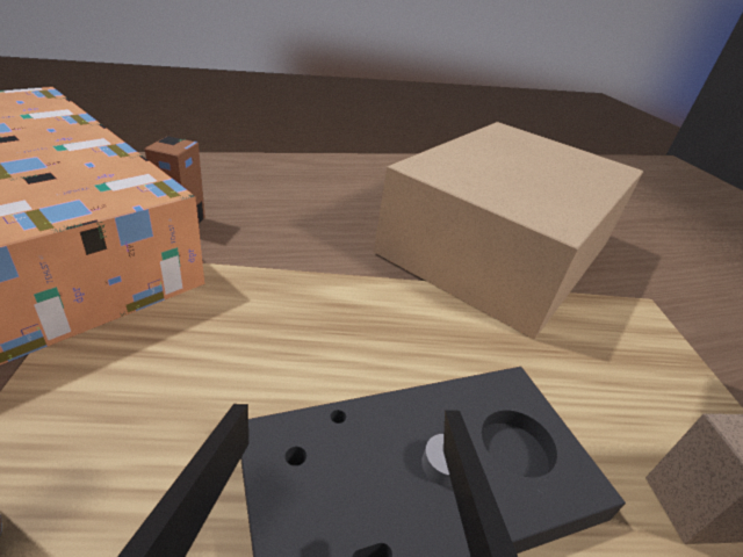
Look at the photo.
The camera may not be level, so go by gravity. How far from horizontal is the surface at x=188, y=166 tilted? Roughly 90 degrees.
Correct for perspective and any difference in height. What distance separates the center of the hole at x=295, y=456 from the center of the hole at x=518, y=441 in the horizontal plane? Roughly 4.5 inches.
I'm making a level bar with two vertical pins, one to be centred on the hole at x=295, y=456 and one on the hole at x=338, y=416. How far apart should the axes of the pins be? Roughly 1.2 inches.
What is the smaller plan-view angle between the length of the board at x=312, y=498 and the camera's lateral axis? Roughly 19 degrees.
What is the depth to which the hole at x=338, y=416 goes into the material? Roughly 0.4 inches.
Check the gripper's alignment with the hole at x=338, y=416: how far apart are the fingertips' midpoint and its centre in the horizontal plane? Roughly 1.9 inches.
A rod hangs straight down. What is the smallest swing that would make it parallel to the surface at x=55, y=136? Roughly 90 degrees.
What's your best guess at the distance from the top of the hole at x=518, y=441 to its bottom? Roughly 0.5 inches.
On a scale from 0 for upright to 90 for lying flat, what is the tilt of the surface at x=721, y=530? Roughly 0 degrees.
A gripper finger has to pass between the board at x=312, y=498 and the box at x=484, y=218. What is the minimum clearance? Roughly 2.0 inches.
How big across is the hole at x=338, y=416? Roughly 0.3 inches.
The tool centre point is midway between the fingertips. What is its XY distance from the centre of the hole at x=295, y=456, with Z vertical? Roughly 1.2 inches.
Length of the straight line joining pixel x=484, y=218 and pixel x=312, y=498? Roughly 8.2 inches.
